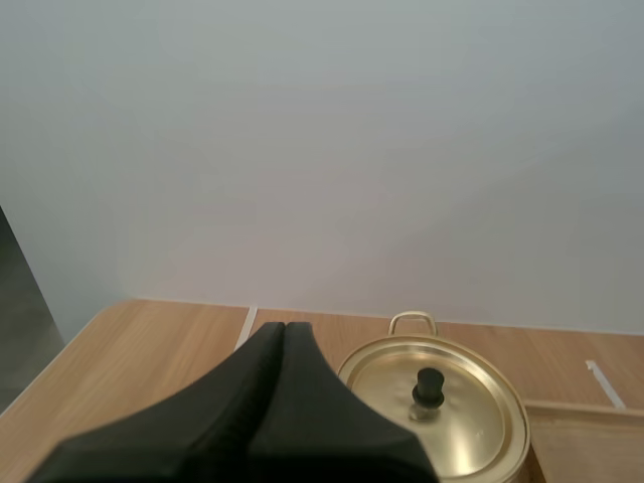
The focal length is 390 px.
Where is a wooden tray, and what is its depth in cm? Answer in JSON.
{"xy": [582, 443], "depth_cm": 38.6}
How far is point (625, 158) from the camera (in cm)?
42.9
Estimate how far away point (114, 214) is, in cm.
51.9
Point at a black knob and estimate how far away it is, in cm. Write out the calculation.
Pixel: (428, 391)
Opposite edges: (428, 368), (428, 408)
Size in the image = 408 - 368 = 40 px
Actual size ≈ 3.3 cm
Depth = focal length * actual size / size in the image = 390 * 3.3 / 40 = 32.2 cm
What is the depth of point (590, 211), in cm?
46.3
